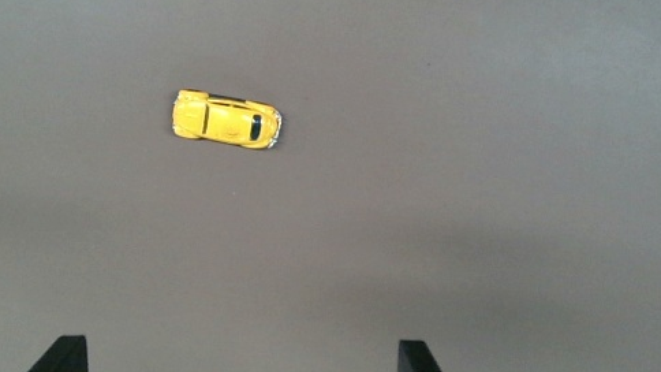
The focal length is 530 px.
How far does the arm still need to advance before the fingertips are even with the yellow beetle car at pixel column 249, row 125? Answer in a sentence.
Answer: Ignoring sideways offset, the yellow beetle car at pixel column 249, row 125 is ahead of the fingertips along the gripper's axis by 35.9 centimetres.
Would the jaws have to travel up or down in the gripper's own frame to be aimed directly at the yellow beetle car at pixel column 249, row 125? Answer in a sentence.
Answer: In the end effector's frame, pointing straight at the yellow beetle car at pixel column 249, row 125 requires the gripper to move up.
